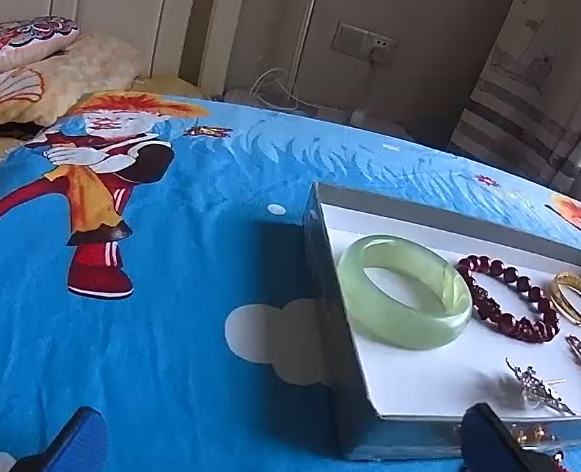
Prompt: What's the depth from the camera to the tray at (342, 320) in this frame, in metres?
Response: 0.170 m

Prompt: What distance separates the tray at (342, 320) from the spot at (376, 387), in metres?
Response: 0.037 m

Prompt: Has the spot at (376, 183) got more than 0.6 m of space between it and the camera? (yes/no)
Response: no

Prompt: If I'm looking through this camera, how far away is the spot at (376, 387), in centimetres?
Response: 17.8 cm

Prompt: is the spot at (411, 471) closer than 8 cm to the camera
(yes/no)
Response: no

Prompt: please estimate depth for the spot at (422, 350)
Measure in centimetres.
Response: 20.4 cm

